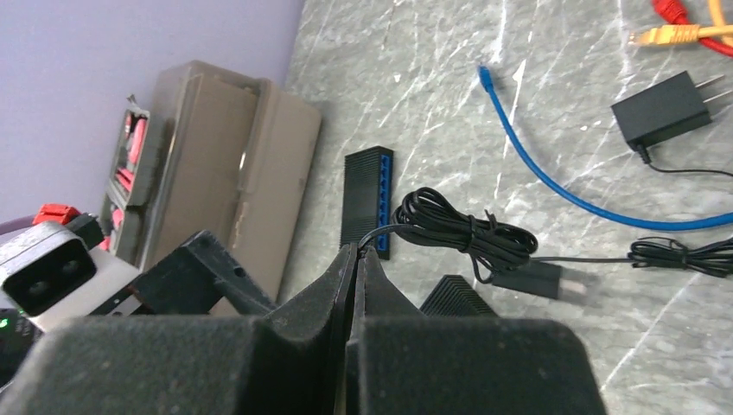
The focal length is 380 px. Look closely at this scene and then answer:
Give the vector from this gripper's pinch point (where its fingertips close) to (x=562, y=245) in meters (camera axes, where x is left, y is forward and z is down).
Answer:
(-0.165, 0.166, 0.015)

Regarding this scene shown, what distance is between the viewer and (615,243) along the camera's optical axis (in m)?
0.288

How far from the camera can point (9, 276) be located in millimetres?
195

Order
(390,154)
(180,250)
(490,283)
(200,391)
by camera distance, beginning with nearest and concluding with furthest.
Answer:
1. (200,391)
2. (180,250)
3. (490,283)
4. (390,154)

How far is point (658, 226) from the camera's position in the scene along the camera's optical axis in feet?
0.856

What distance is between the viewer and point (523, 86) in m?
0.367

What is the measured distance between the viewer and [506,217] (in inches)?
14.04

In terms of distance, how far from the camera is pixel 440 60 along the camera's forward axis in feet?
1.491

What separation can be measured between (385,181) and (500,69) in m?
0.180

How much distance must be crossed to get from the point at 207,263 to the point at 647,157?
0.323m

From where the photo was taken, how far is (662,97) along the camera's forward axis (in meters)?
0.261

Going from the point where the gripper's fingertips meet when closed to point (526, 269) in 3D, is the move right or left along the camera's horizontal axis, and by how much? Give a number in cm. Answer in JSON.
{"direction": "right", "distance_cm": 13.9}

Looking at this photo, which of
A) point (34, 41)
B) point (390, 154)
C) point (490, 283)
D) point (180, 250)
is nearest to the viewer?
point (180, 250)

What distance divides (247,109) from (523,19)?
36.5 centimetres

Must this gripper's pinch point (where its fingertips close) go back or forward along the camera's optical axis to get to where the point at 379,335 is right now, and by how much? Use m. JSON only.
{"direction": "back", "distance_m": 0.117}

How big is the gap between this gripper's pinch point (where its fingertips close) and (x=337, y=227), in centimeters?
39.5

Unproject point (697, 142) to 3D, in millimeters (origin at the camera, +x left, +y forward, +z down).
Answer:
(-229, 262, -45)

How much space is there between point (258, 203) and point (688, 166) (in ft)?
1.595

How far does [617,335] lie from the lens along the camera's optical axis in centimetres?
27.6

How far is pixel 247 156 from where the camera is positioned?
53.2 cm

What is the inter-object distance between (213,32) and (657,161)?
0.702m

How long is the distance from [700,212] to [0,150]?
31.43 inches

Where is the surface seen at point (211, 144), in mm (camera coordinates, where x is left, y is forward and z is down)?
(220, 507, -83)

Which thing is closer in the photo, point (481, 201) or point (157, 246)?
point (481, 201)

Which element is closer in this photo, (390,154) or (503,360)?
(503,360)

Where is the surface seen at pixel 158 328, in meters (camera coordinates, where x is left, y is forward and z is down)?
(0.019, 0.033, 0.011)

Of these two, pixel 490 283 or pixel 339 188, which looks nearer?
pixel 490 283
